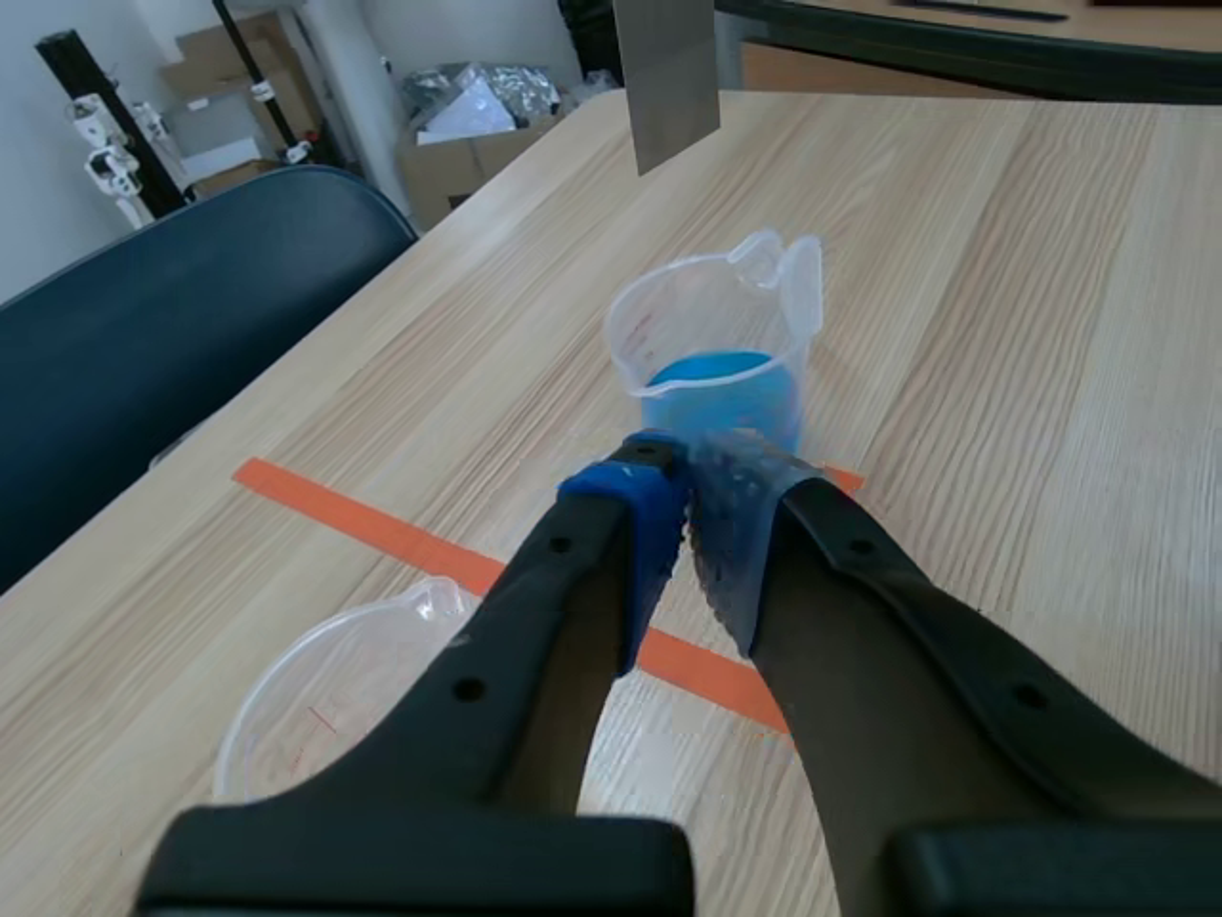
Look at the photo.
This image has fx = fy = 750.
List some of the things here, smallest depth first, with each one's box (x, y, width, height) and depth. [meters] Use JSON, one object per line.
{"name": "clear plastic measuring cup", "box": [214, 577, 261, 225], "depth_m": 0.254}
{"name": "orange tape strip", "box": [233, 458, 630, 276], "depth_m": 0.299}
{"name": "clear plastic measuring cup", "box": [603, 229, 220, 222], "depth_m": 0.384}
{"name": "dark blue chair", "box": [0, 166, 416, 426], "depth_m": 0.525}
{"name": "cardboard box", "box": [193, 160, 88, 39], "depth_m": 1.922}
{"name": "cardboard box", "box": [178, 11, 145, 115], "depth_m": 2.072}
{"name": "cardboard box", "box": [160, 42, 161, 103], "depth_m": 2.087}
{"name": "cardboard box", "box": [397, 118, 161, 111], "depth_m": 2.096}

